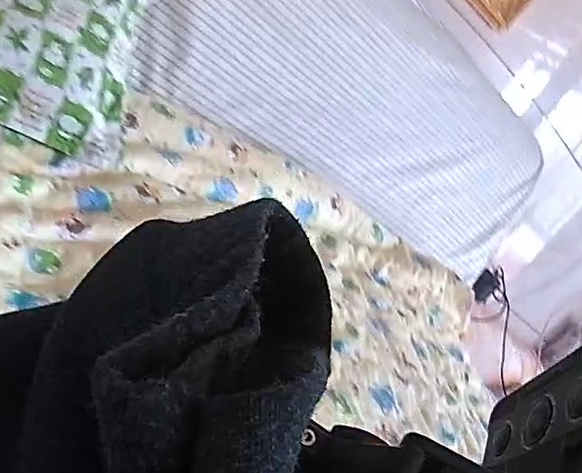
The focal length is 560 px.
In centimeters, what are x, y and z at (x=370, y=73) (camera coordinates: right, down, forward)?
(11.1, -22.3, 73.5)

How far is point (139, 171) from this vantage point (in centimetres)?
52.3

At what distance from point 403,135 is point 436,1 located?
300 mm

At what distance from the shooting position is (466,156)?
2.855 feet

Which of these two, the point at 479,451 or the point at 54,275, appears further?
the point at 479,451

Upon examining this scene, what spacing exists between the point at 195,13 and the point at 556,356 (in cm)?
148.6

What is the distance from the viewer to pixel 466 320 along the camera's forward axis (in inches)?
33.17

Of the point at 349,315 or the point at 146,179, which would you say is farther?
the point at 349,315

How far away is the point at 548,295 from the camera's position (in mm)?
1469

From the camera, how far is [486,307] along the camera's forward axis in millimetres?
1216

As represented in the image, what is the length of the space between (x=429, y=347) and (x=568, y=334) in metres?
1.147

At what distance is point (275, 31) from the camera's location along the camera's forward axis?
2.124 ft

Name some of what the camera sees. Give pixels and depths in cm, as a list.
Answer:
- headboard (202,6): 59.3 cm

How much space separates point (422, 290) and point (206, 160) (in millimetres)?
374

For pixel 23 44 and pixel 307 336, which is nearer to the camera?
pixel 307 336

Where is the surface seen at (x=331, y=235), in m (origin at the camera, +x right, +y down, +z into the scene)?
(0.052, -0.003, 0.733)

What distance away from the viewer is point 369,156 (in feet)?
2.570

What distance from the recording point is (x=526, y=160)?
94.8cm
